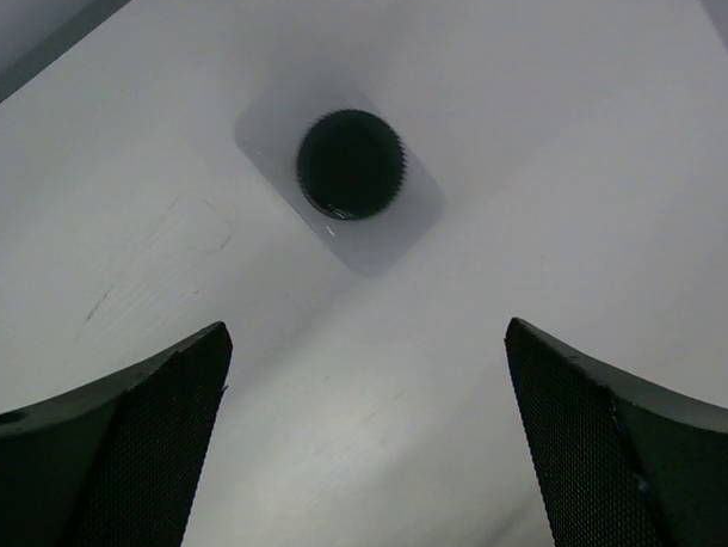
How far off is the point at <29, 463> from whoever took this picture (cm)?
6.3
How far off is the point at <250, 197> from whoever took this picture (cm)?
30.0
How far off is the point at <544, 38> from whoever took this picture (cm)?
31.9
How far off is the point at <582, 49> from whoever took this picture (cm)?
32.5
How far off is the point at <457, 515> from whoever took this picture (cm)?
35.9
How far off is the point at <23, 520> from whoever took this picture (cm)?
6.4
